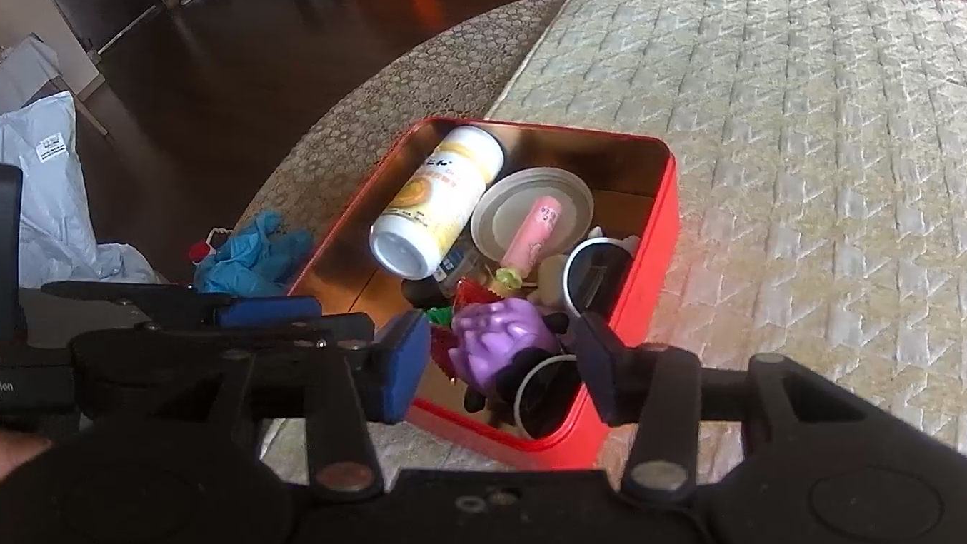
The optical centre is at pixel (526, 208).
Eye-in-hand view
Express the location of the pink tube relative to the camera as a 3D vector in meters, with the axes being x right, y forward, z up. (0.011, 0.292, -0.027)
Could you estimate the x, y, z coordinates of the round white-lidded jar relative to the camera? I'd like them in meters, and the axes are x right, y forward, z up. (-0.043, 0.295, -0.009)
